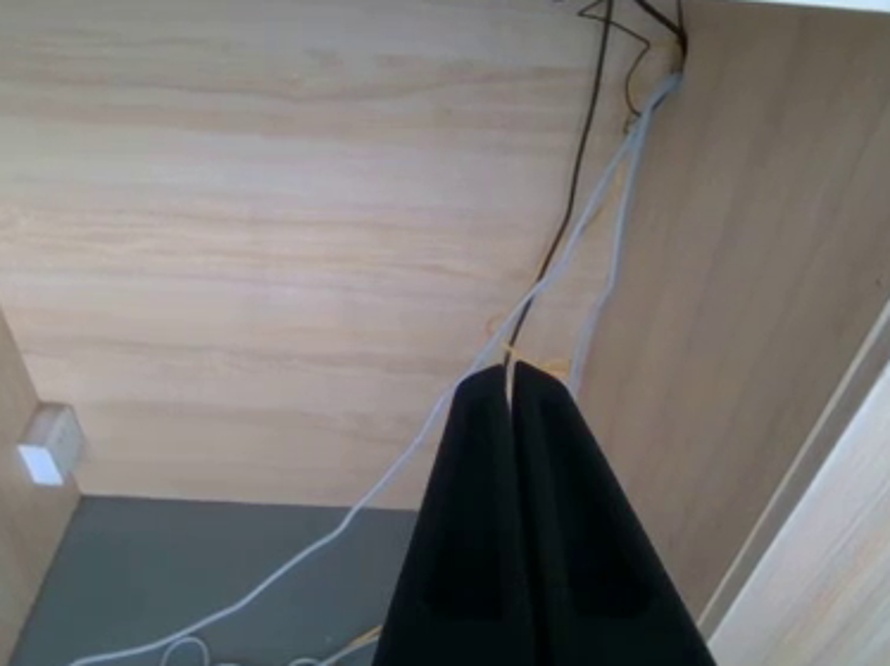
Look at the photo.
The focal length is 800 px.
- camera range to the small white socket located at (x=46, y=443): 39.1 inches
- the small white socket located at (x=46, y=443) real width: 3.1 inches
